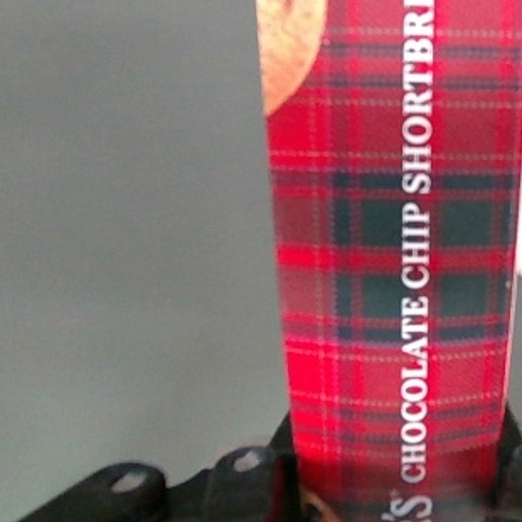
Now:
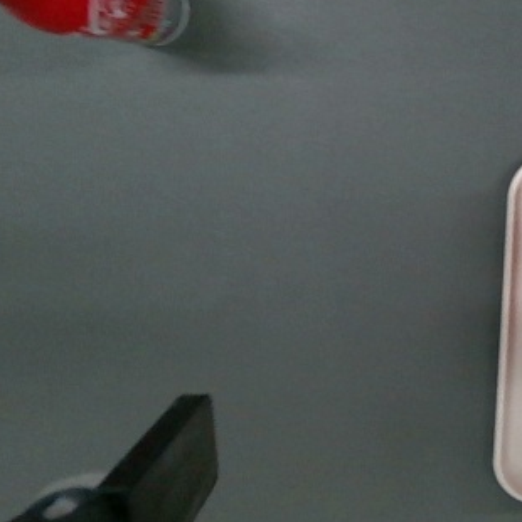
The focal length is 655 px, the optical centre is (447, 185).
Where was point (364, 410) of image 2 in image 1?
hidden
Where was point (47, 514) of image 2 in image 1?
on the gripper
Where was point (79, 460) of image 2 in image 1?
[120, 190]
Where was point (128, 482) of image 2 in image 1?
on the gripper
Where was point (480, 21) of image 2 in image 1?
out of view
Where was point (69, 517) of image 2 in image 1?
on the gripper
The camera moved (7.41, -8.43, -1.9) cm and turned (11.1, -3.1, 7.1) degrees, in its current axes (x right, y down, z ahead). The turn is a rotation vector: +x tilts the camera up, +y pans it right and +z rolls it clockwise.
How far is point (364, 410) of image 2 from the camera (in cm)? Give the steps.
Match in image 1: hidden, so can't triangulate
Depth: about 48.5 cm
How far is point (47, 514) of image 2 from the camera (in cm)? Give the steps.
Match in image 1: it moves with the camera, so can't triangulate
Depth: about 10.1 cm
